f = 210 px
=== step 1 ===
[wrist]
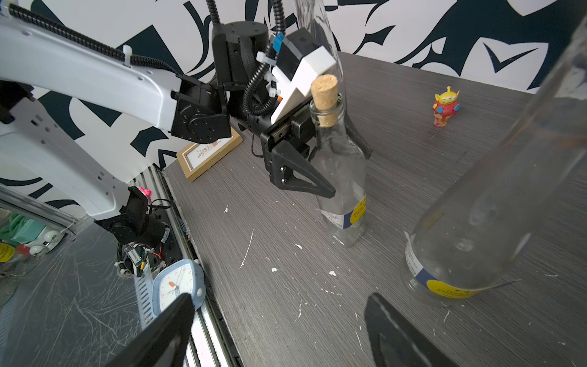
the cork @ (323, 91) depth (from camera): 6.2 inches.
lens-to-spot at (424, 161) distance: 15.6 inches.
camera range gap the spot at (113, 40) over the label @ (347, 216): 9.2 inches.
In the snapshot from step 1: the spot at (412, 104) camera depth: 19.1 inches.
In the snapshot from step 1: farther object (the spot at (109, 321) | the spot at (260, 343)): The spot at (109, 321).
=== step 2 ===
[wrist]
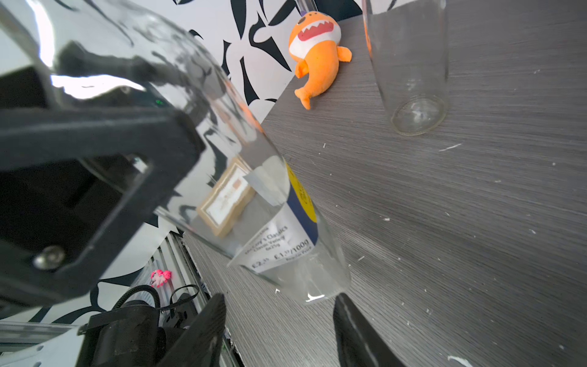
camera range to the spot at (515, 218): 7.7 inches.
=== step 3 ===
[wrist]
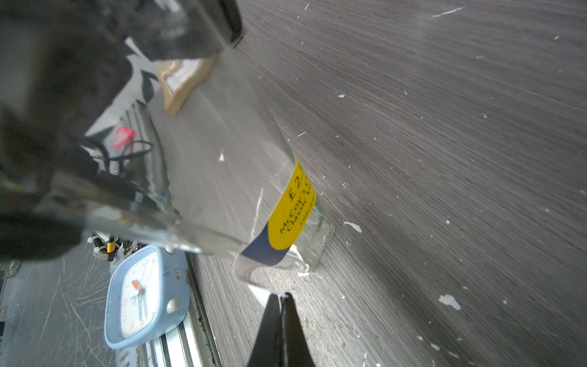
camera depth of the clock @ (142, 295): 9.0 inches.
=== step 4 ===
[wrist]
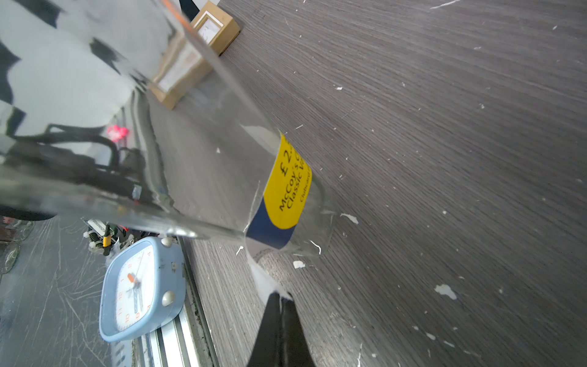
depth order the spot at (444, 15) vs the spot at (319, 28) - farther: The spot at (319, 28).
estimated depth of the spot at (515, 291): 4.7 inches.
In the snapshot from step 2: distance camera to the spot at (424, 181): 10.1 inches.
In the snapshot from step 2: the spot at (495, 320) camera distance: 6.8 inches.
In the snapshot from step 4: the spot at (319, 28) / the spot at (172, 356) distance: 15.6 inches.
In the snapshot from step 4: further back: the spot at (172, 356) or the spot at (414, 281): The spot at (172, 356).
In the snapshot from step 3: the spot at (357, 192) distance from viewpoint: 7.3 inches.
